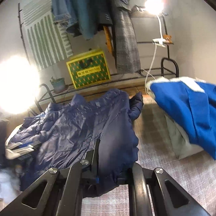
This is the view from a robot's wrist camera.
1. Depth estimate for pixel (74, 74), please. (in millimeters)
830 mm
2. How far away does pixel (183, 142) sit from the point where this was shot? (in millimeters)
159 mm
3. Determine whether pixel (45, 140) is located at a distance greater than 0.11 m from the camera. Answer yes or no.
yes
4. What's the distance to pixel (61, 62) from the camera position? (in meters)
0.902 m
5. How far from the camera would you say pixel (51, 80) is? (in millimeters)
964 mm
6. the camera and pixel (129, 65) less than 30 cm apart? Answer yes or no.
no
